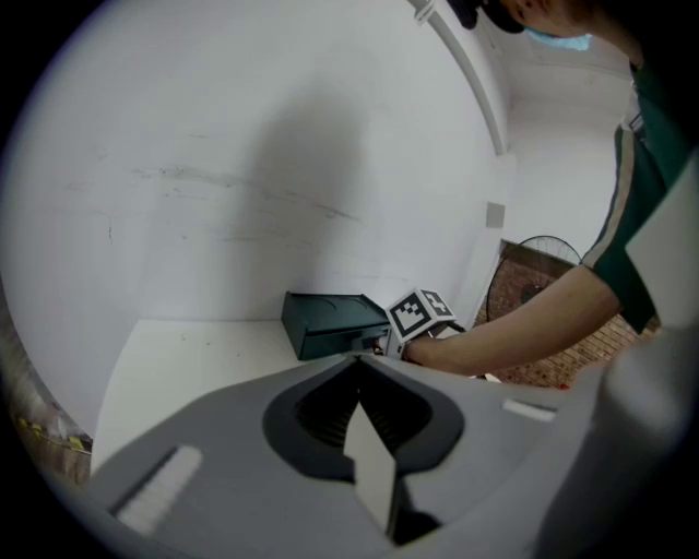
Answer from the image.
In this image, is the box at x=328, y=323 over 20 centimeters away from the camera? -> yes
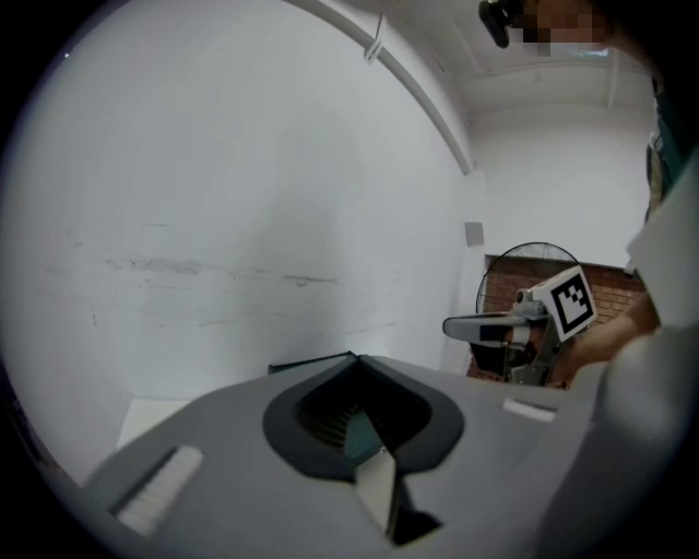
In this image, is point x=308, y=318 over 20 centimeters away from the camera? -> yes
